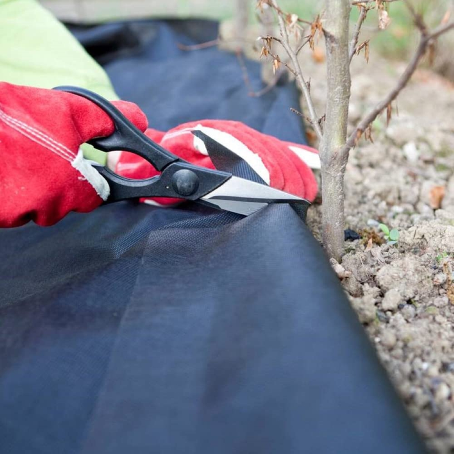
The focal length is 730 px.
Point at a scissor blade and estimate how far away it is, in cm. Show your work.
Location: (246, 196)
Edge pixels: (201, 197), (306, 200)
Size in pixels = √((306 − 201)² + (200 − 197)²) = 105 px
Actual size ≈ 7.2 cm
Depth = focal length × actual size ÷ size in pixels = 730 × 7.2 ÷ 105 = 50.1 cm
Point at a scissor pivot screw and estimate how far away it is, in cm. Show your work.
Location: (184, 182)
Edge pixels: (172, 176), (197, 188)
Size in pixels = √((197 − 172)² + (188 − 176)²) = 28 px
Actual size ≈ 1.9 cm
Depth = focal length × actual size ÷ size in pixels = 730 × 1.9 ÷ 28 = 49.5 cm
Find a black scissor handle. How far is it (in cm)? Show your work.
Location: (123, 132)
Edge pixels: (62, 85), (166, 166)
Size in pixels = √((166 − 62)² + (166 − 85)²) = 132 px
Actual size ≈ 9.0 cm
Depth = focal length × actual size ÷ size in pixels = 730 × 9.0 ÷ 132 = 49.8 cm
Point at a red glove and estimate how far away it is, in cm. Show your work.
Location: (241, 143)
Edge pixels: (122, 152), (319, 163)
Size in pixels = √((319 − 122)² + (163 − 152)²) = 197 px
Actual size ≈ 15.1 cm
Depth = focal length × actual size ÷ size in pixels = 730 × 15.1 ÷ 197 = 56.0 cm
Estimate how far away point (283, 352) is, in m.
0.39
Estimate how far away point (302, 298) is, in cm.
40.6
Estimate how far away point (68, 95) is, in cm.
47.9
